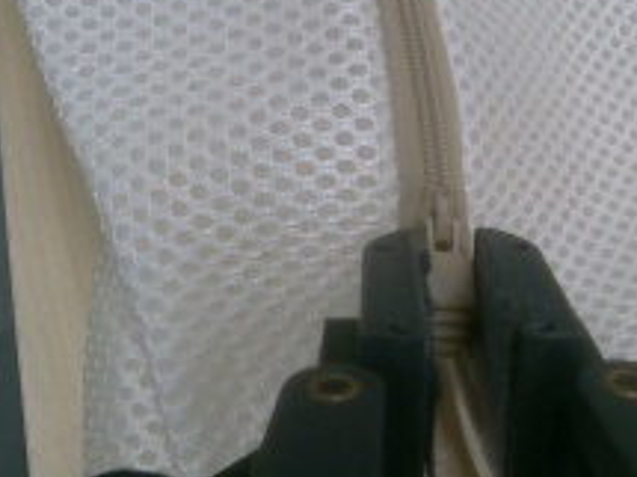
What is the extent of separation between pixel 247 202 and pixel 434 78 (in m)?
0.04

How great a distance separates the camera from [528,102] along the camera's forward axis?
0.450 ft

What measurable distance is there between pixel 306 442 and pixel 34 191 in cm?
13.3

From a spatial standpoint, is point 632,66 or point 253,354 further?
point 632,66

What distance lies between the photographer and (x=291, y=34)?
0.12m

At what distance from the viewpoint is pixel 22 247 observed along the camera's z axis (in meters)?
0.17

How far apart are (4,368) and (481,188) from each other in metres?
0.18

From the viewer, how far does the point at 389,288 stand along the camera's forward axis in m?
0.09

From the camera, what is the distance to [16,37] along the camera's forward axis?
0.19m

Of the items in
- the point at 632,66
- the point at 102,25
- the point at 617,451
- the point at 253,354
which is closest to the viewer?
the point at 617,451

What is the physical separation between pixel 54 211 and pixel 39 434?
54 millimetres

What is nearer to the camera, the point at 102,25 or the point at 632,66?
the point at 102,25

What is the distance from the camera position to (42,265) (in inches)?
6.44

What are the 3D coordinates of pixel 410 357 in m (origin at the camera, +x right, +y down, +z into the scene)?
(0.011, 0.014, 0.075)

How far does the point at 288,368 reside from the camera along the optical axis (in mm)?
103

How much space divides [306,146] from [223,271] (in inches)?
1.00

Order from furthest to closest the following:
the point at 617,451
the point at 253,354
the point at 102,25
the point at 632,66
the point at 632,66
the point at 102,25
the point at 253,354
the point at 617,451

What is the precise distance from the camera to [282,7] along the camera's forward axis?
122mm

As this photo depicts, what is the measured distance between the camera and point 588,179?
13.2 cm

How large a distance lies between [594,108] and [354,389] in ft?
0.34

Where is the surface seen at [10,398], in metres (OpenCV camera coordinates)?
(-0.103, 0.054, 0.228)

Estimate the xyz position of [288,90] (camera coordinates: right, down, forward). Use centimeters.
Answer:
(-0.5, -2.6, 11.6)

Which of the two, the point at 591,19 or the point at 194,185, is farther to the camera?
the point at 591,19
